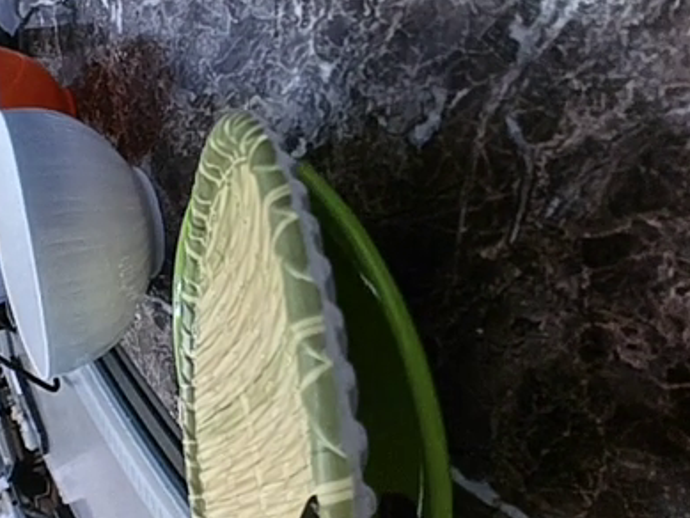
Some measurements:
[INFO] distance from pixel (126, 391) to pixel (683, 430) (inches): 13.3
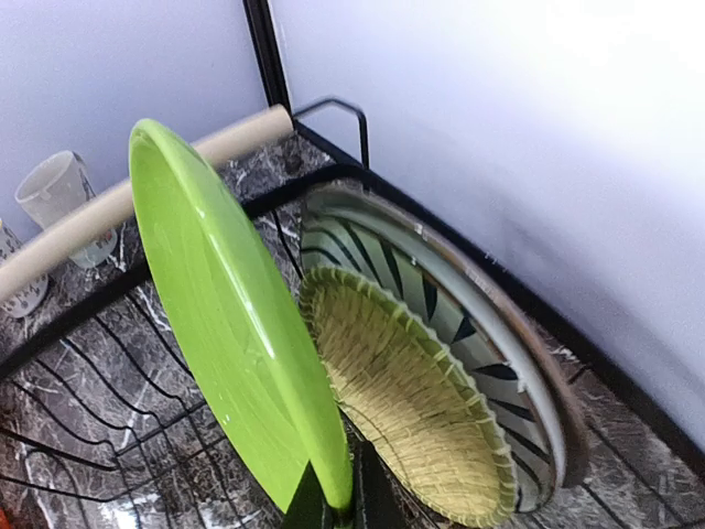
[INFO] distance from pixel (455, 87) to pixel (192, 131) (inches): 17.5
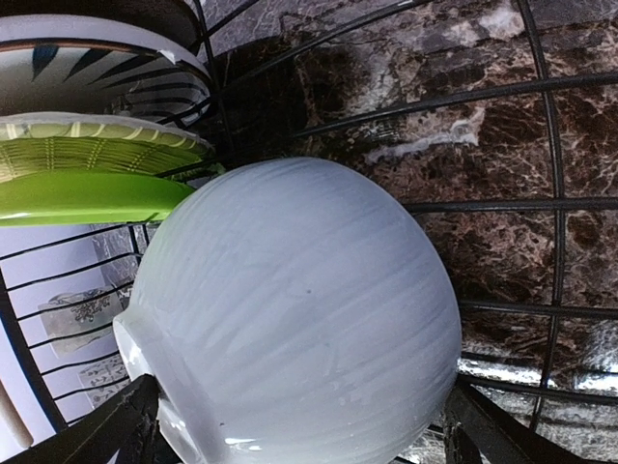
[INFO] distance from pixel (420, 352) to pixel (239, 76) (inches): 5.7
